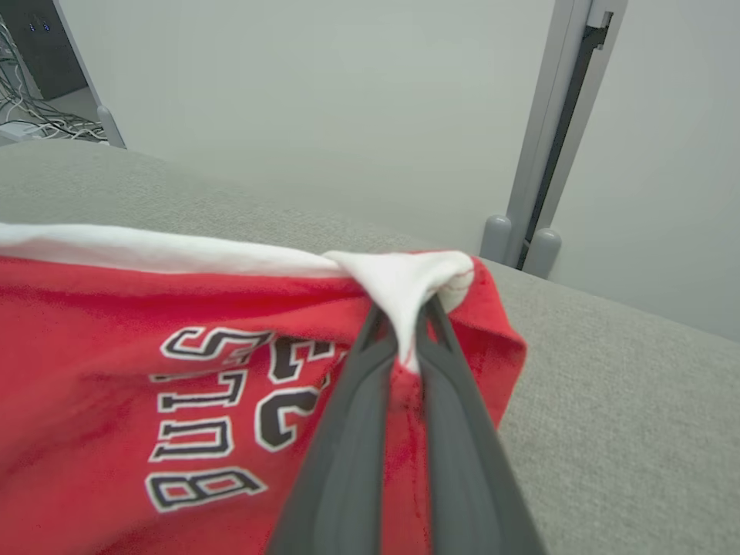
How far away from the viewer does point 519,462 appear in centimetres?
16.1

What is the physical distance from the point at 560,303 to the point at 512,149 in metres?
0.292

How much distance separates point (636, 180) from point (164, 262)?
1.606ft

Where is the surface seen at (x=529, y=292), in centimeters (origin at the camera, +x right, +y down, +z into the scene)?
(11.5, 1.0, 26.4)

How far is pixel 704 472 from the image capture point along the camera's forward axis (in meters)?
0.155

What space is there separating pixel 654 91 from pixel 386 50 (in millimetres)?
322

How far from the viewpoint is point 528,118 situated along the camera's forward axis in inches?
17.43

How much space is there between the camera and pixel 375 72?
519 millimetres

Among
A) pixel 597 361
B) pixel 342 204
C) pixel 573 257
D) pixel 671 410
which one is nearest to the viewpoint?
pixel 671 410

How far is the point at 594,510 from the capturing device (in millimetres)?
146

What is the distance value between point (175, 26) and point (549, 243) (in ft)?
2.392

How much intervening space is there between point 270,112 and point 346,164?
16.6 cm

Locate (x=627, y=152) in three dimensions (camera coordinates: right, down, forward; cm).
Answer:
(29.6, -14.5, 40.2)

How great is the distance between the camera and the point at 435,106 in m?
0.499

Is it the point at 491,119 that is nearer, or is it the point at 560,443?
the point at 560,443

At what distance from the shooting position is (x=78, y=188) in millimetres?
368

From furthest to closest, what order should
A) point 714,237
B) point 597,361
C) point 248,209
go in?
point 714,237
point 248,209
point 597,361

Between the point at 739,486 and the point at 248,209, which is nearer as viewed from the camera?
the point at 739,486

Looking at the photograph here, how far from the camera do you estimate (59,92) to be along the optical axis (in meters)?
1.888

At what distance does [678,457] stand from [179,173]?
1.511 ft

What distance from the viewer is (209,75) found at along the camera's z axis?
703mm

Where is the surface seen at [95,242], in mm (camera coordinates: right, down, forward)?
(-87, -11, 127)

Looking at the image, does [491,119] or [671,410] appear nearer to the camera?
[671,410]
